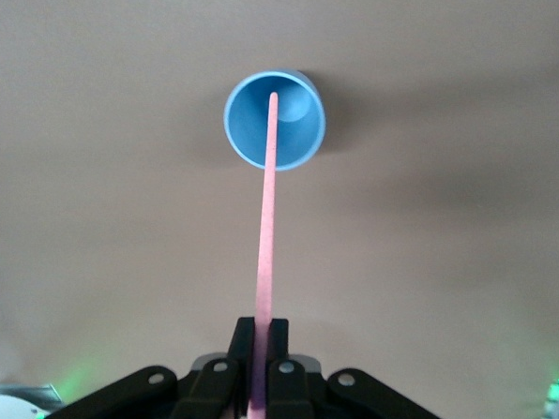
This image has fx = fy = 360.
**Question:** I'm trying to tell which is farther from the camera, the point at (52, 324) or the point at (503, 53).
**Answer:** The point at (52, 324).

**Question:** I'm trying to tell which is farther from the camera, the point at (80, 321) or the point at (475, 155).
**Answer:** The point at (80, 321).

**Question:** Work out how far the point at (59, 168) is from the camera's viewpoint.
**Answer:** 17.5 inches.

